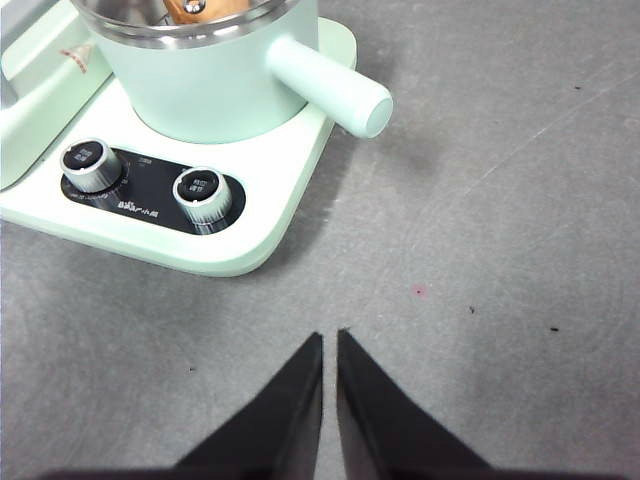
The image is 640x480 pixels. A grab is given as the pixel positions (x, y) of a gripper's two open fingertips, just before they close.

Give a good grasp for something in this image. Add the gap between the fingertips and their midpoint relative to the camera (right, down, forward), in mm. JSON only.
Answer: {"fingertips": [[165, 217], [244, 185]], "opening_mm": 55, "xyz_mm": [-80, -25, 296]}

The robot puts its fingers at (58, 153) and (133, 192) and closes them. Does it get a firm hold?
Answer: Yes

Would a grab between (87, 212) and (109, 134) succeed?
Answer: No

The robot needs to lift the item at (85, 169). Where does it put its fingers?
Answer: [[49, 163], [141, 180]]

